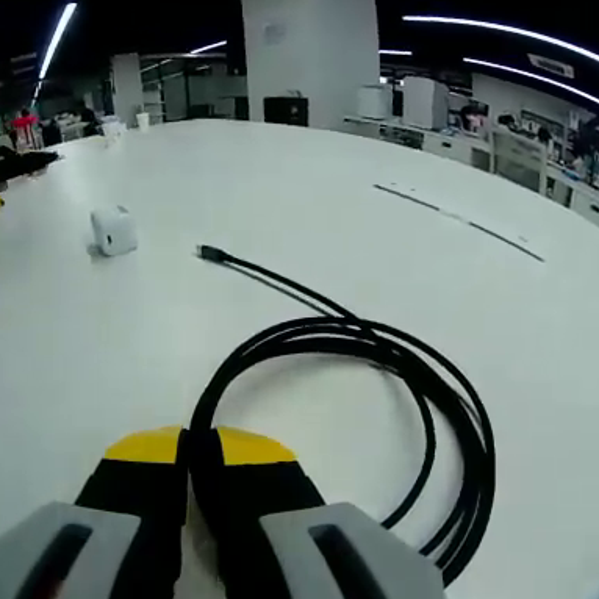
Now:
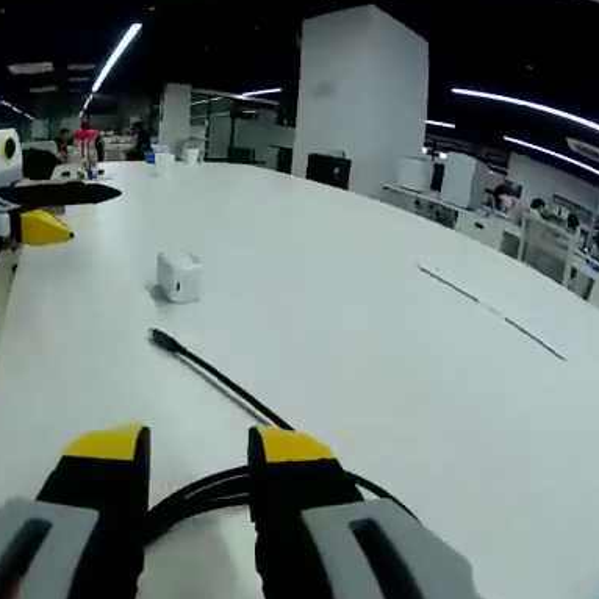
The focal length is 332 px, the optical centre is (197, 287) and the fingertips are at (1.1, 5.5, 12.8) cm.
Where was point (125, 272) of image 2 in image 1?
[62, 237]
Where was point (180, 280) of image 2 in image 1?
[110, 233]
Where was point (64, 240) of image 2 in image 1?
out of view
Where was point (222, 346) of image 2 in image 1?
[158, 288]
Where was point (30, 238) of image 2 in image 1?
out of view
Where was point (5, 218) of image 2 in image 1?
out of view
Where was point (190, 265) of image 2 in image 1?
[118, 215]
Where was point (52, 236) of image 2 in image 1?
out of view
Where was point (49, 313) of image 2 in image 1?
out of view
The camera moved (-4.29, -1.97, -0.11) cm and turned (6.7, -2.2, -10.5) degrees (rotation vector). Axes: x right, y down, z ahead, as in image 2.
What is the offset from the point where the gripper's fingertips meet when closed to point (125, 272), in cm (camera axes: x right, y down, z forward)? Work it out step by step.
Match in image 1: (62, 237)
Lens distortion: too large to triangulate
Depth ≈ 36.0 cm
Right of the camera = (x − centre x) × depth ÷ focal length = (125 − 197) × 36.0 ÷ 332 = -7.8 cm
Down from the camera = (y − centre y) × depth ÷ focal length = (272 − 287) × 36.0 ÷ 332 = -1.6 cm
From the fingertips = (right, down, depth) − fingertips = (-7.8, -1.6, 36.0) − (1.1, 5.5, 12.8) = (-8.9, -7.1, 23.2) cm
Would the fingertips close on that exact spot? no
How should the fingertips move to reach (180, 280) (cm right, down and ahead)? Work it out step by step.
Match in image 1: (110, 233)
Lens distortion: small
Without the rotation = (110, 233) rotated by (-6.7, 2.2, 10.5) degrees = (132, 259)
Shift in x = 132 − 180 = -48 px
Pixels from centre = 132 − 197 = -65 px
Depth = (focal length × move right − pixels from centre × move ahead) ÷ shift = (332 × (-4.29) − (-65) × (-0.11)) ÷ (-48) = (-1424.28 − 7.15) ÷ (-48) = -1431.43 ÷ (-48) = 29.8 cm
Right of the camera = (x − centre x) × depth ÷ focal length = (180 − 197) × 29.8 ÷ 332 = -1.5 cm
Down from the camera = (y − centre y) × depth ÷ focal length = (280 − 287) × 29.8 ÷ 332 = -0.6 cm
From the fingertips = (right, down, depth) − fingertips = (-1.5, -0.6, 29.8) − (1.1, 5.5, 12.8) = (-2.6, -6.1, 17.0) cm
Would the fingertips close on that exact spot? no
